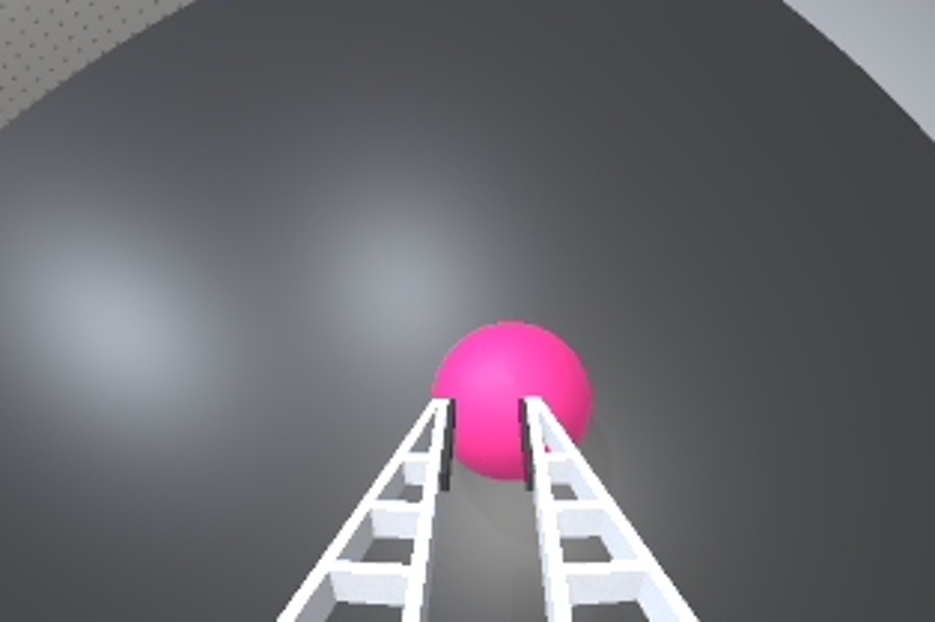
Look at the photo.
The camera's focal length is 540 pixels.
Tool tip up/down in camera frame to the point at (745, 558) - down
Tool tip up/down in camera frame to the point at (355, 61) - up
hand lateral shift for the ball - right 0.3 centimetres
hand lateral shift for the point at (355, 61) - left 8.2 centimetres
